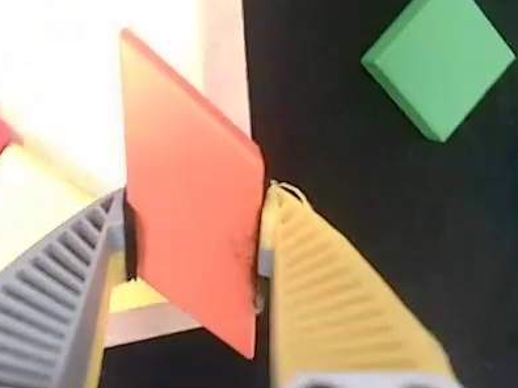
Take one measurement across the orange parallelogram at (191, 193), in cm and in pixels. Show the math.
True size ≈ 3.0 cm
Edge pixels: (126, 196), (264, 190)
Size in pixels = √((264 - 126)² + (196 - 190)²) = 138 px
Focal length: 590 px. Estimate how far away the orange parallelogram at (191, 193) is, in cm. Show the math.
Depth = focal length · true size / size in pixels = 590 · 3.0 / 138 = 12.8 cm
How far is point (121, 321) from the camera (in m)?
0.167
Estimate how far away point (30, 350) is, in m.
0.085
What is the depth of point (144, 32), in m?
0.158
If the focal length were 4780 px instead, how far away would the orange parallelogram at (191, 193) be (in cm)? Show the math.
Depth = focal length · true size / size in pixels = 4780 · 3.0 / 138 = 103.9 cm
